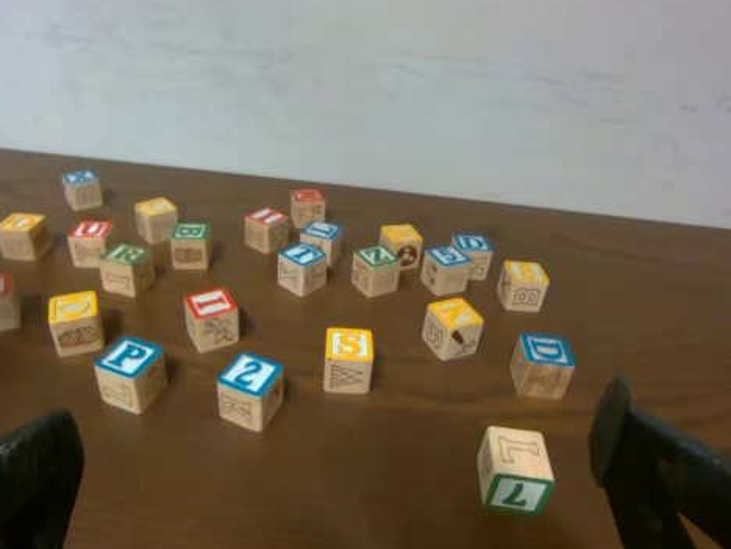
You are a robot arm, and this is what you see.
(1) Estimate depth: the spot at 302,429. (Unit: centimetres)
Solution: about 30.3 cm
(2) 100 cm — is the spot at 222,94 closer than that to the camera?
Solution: yep
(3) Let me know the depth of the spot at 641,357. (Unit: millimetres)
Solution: about 396 mm
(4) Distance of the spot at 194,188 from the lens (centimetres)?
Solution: about 57.2 cm
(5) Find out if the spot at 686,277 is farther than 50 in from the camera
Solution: nope
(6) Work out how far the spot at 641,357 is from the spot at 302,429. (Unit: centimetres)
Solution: about 26.5 cm
